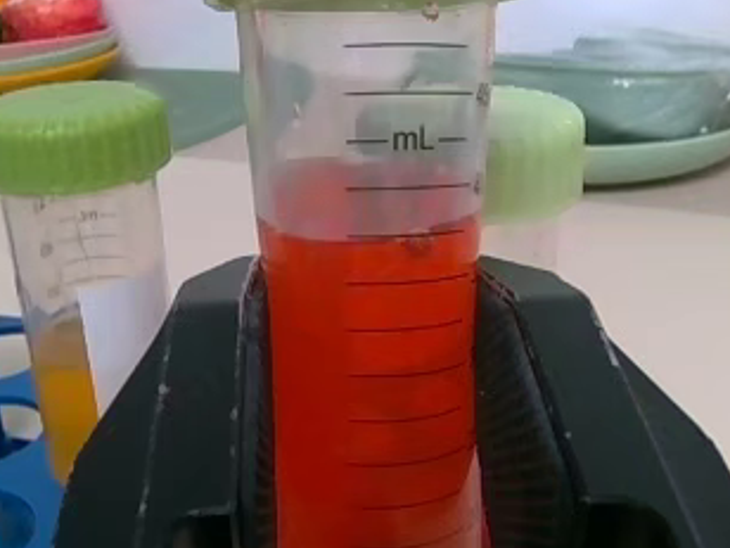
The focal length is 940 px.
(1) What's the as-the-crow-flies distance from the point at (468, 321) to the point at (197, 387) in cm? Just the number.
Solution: 3.4
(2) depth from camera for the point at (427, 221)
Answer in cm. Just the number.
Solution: 9.0
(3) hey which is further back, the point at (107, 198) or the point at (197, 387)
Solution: point at (107, 198)
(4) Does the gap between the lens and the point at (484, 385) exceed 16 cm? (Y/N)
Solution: N
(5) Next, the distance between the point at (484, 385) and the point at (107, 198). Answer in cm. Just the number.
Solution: 8.3
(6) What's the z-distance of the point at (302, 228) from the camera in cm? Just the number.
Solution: 9.1
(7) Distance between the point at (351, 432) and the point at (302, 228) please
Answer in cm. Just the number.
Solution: 2.2
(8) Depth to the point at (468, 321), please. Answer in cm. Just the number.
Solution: 9.8
